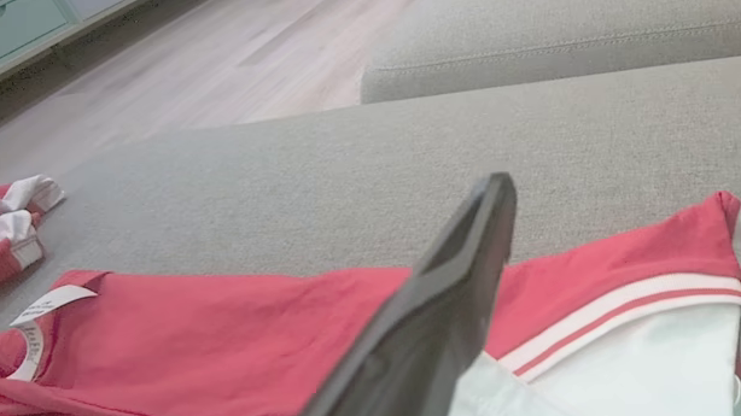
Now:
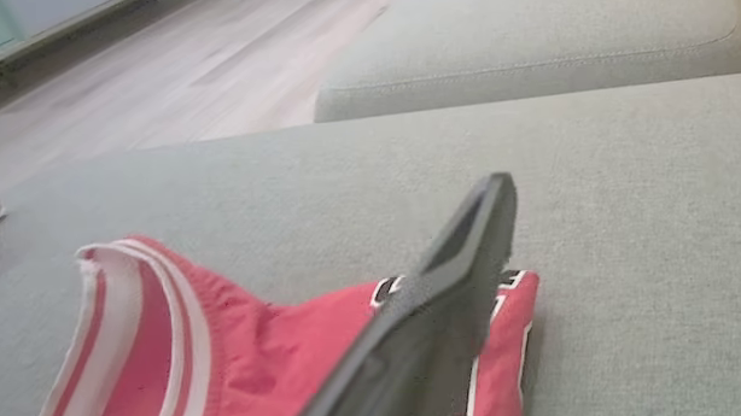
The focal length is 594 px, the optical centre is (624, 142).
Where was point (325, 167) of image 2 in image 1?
[375, 149]
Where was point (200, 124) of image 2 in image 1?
[248, 104]
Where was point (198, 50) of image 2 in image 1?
[243, 31]
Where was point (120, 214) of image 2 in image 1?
[175, 197]
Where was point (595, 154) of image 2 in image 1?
[652, 136]
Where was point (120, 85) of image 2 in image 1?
[170, 66]
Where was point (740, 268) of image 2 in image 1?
out of view
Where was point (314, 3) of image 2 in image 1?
out of view
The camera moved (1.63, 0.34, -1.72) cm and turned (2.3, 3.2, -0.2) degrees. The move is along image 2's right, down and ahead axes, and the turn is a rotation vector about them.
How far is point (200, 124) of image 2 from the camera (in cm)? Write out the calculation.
In image 1: (248, 104)
Lens distortion: small
Without the rotation = (248, 104) rotated by (-2.3, -3.2, 0.2) degrees = (201, 125)
Disparity in x = 201 − 200 = 1 px, too small to triangulate
Depth by eye ≈ 152.5 cm
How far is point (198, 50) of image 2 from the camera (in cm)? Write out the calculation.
In image 1: (243, 31)
Lens distortion: small
Without the rotation = (243, 31) rotated by (-2.3, -3.2, 0.2) degrees = (198, 50)
Disparity in x = 198 − 198 = 0 px, too small to triangulate
Depth by eye ≈ 210.8 cm
